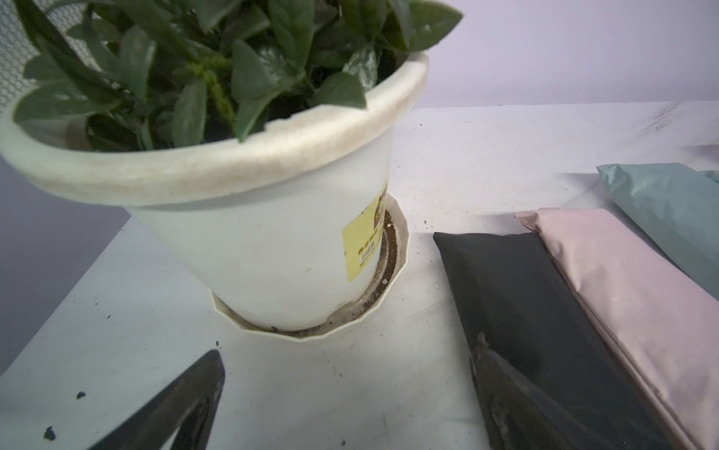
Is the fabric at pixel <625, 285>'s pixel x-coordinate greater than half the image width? Yes
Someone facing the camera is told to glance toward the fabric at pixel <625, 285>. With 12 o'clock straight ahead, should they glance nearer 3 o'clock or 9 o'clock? 9 o'clock
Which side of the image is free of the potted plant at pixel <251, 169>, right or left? Right
